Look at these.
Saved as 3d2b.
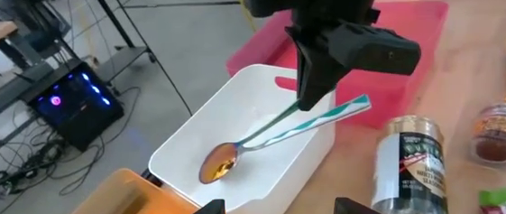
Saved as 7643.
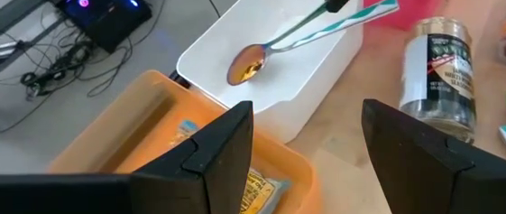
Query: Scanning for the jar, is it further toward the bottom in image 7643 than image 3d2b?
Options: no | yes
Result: no
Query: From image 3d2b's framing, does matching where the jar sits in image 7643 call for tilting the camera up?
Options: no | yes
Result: no
